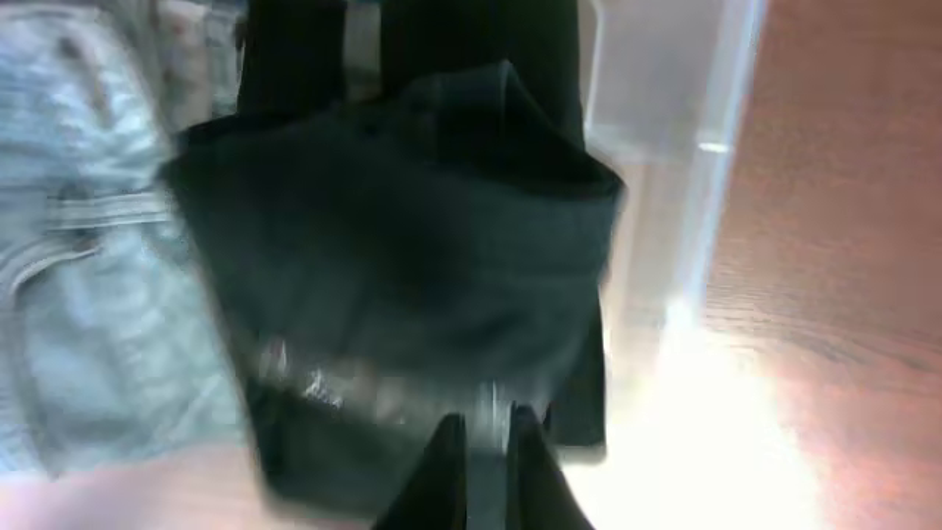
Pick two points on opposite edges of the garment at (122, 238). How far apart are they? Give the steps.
Real size ~ 17.7 cm
Endpoints: (122, 39), (122, 461)
Apparent size = 461 - 39 = 422 px
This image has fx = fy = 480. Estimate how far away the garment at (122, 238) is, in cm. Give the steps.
Distance from the camera = focal length * real size / apparent size = 480 * 17.7 / 422 = 20.1 cm
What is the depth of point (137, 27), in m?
0.172
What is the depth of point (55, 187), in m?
0.190
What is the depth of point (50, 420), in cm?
20.2
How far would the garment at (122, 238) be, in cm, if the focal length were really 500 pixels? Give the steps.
Distance from the camera = focal length * real size / apparent size = 500 * 17.7 / 422 = 21.0 cm
